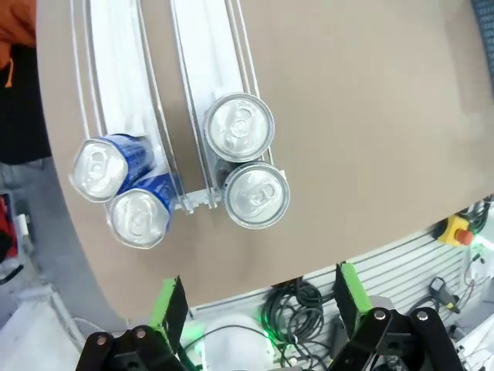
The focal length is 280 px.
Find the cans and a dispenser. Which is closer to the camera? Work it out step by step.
Cans: pixel (238, 127), depth ~ 20.7 cm
Dispenser: pixel (206, 46), depth ~ 31.4 cm
Depths: 20.7 < 31.4
Closer: cans
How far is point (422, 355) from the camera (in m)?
0.074
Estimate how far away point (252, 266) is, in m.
0.401
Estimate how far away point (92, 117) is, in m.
0.310
